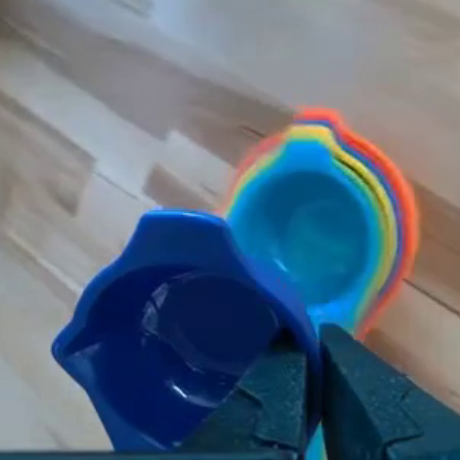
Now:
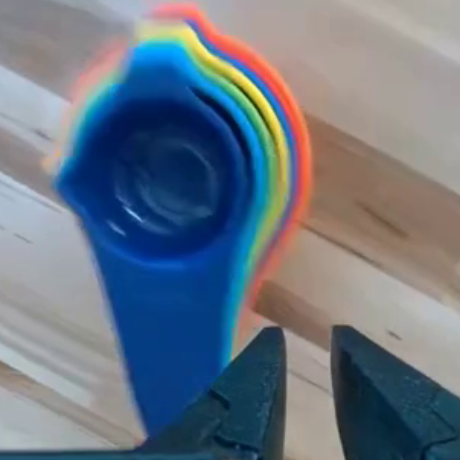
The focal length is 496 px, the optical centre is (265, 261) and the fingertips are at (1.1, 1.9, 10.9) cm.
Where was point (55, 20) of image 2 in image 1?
[233, 106]
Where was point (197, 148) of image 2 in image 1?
[340, 216]
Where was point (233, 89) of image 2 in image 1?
[356, 175]
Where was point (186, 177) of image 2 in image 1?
[329, 240]
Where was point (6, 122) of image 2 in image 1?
[184, 179]
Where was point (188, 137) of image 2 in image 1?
[333, 204]
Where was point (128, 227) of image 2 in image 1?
[276, 273]
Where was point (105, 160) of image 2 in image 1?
[259, 222]
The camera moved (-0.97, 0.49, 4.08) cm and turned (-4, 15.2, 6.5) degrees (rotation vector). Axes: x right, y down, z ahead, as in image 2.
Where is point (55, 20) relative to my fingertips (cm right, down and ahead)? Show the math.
In image 1: (233, 106)
Lens distortion: small
Corrected for the turn = (233, 106) rotated by (4, -15.2, -6.5) degrees = (71, 69)
Disparity in y = 69 - 20 = 49 px
Pixels from centre = 69 - 261 = -192 px
Depth = (focal length * move down - pixels from centre * move ahead) / disparity = (496 * 0.49 - (-192) * 4.08) / 49 = (243.04 - (-783.36)) / 49 = 1026.4 / 49 = 20.9 cm
Right of the camera = (x - centre x) * depth / focal length = (55 - 265) * 20.9 / 496 = -8.8 cm
Down from the camera = (y - centre y) * depth / focal length = (20 - 261) * 20.9 / 496 = -10.2 cm
Offset = (right, down, depth) - fingertips = (-8.8, -10.2, 20.9) - (1.1, 1.9, 10.9) = (-9.9, -12.1, 10.0) cm
Between the fingers? no
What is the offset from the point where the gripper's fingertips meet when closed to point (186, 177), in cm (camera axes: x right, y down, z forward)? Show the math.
In image 1: (329, 240)
Lens distortion: small
Corrected for the turn = (329, 240) rotated by (4, -15.2, -6.5) degrees = (192, 205)
Disparity in y = 205 - 177 = 28 px
Pixels from centre = 205 - 261 = -56 px
Depth = (focal length * move down - pixels from centre * move ahead) / disparity = (496 * 0.49 - (-56) * 4.08) / 28 = (243.04 - (-228.48)) / 28 = 471.52 / 28 = 16.8 cm
Right of the camera = (x - centre x) * depth / focal length = (186 - 265) * 16.8 / 496 = -2.7 cm
Down from the camera = (y - centre y) * depth / focal length = (177 - 261) * 16.8 / 496 = -2.8 cm
Offset = (right, down, depth) - fingertips = (-2.7, -2.8, 16.8) - (1.1, 1.9, 10.9) = (-3.8, -4.7, 5.9) cm
Between the fingers? no
